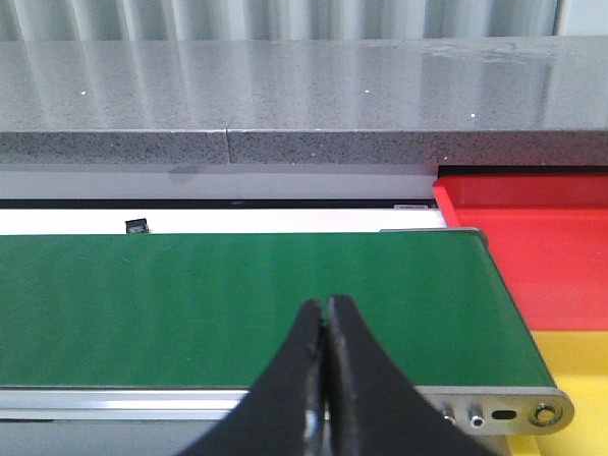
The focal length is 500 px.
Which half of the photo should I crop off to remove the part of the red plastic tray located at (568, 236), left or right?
right
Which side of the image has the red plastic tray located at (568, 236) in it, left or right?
right
